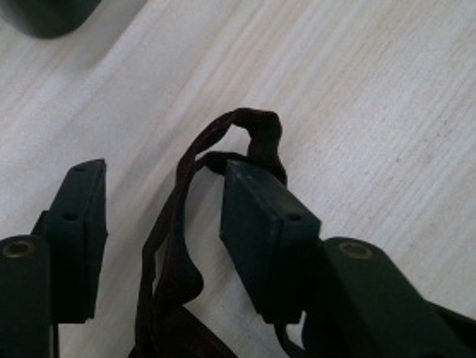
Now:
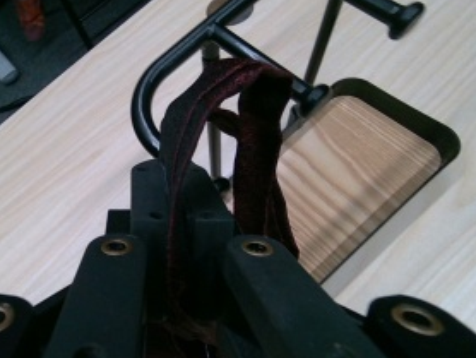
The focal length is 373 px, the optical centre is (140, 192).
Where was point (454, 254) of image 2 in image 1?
out of view
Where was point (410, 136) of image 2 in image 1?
out of view
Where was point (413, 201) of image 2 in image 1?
out of view
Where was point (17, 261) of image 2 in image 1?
out of view
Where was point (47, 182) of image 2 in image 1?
out of view
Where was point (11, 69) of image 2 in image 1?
out of view
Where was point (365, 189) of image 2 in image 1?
out of view
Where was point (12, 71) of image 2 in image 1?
out of view
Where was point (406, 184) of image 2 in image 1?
out of view
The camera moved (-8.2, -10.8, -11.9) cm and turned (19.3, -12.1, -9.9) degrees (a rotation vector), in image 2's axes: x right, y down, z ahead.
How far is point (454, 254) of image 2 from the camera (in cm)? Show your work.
Same point in image 1: out of view, so can't triangulate
Estimated depth ~ 25.7 cm
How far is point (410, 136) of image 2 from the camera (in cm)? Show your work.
Same point in image 1: out of view, so can't triangulate
Estimated depth ~ 28.8 cm
